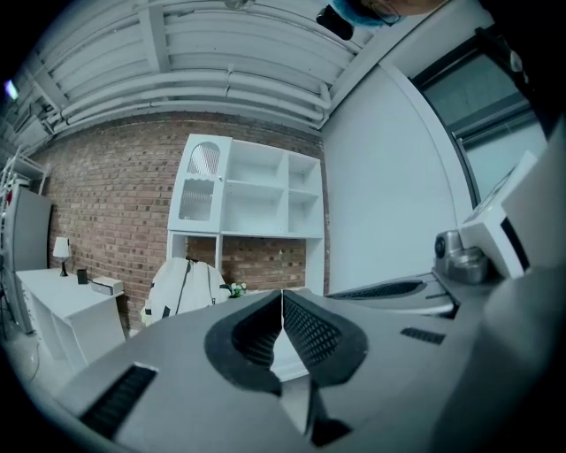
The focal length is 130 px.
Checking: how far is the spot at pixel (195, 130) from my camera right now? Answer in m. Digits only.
0.995
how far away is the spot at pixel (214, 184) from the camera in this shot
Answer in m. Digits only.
0.716
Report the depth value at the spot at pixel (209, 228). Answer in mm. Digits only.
679
